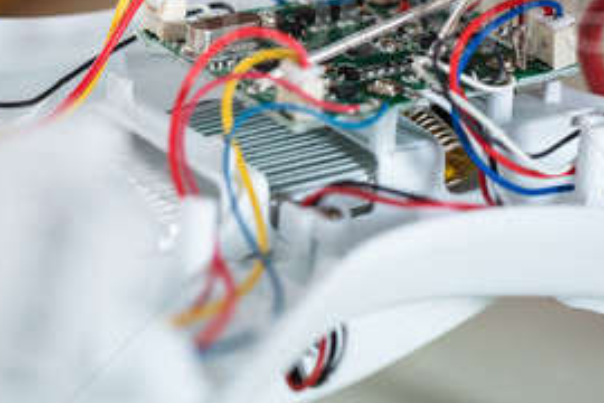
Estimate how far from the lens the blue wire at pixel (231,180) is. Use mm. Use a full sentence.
The picture puts the blue wire at pixel (231,180) at a depth of 248 mm.

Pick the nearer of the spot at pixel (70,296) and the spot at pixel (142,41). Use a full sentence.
Of the spot at pixel (70,296) and the spot at pixel (142,41), the shallower in depth is the spot at pixel (70,296).

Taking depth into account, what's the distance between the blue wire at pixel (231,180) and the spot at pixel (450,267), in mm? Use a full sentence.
As the crow flies, the blue wire at pixel (231,180) to the spot at pixel (450,267) is 32 mm.

